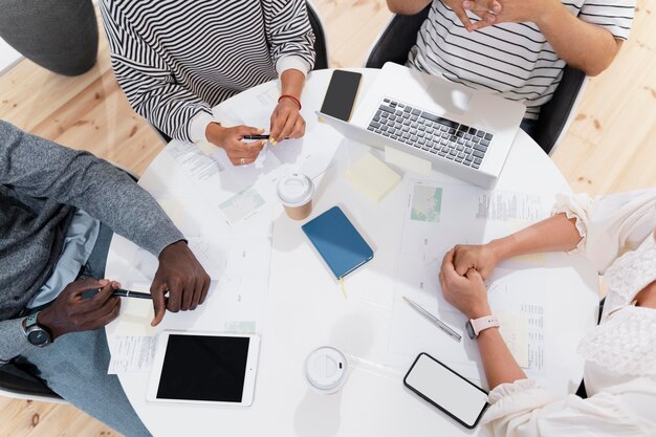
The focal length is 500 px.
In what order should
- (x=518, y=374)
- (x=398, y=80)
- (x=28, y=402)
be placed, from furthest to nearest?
(x=28, y=402) > (x=398, y=80) > (x=518, y=374)

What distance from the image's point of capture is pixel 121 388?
125cm

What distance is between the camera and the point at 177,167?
1290mm

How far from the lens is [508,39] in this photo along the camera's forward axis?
4.19 ft

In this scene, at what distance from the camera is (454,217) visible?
117 cm

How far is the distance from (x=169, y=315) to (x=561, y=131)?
110cm

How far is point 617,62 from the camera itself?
2.29m

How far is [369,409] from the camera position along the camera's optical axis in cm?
100

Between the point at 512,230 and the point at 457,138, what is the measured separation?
0.80 feet

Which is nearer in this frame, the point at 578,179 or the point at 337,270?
the point at 337,270

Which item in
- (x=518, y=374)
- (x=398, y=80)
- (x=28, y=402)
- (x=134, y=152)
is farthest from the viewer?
(x=134, y=152)

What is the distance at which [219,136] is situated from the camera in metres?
1.26

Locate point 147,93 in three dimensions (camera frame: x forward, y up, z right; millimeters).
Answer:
(1365, 339, -491)

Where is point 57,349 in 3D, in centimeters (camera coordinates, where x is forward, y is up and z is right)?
(127, -33, -68)

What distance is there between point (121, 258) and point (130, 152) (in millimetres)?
1171

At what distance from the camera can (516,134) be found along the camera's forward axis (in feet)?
3.80

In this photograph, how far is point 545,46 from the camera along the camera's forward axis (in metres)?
1.28

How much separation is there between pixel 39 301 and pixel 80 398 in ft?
0.88

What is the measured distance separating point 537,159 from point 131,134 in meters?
1.76

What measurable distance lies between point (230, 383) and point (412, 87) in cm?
79

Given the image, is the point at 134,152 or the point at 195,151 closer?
the point at 195,151

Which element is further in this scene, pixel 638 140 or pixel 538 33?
pixel 638 140

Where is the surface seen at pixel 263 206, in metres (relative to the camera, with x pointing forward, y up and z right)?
(1.22, 0.03, -0.16)
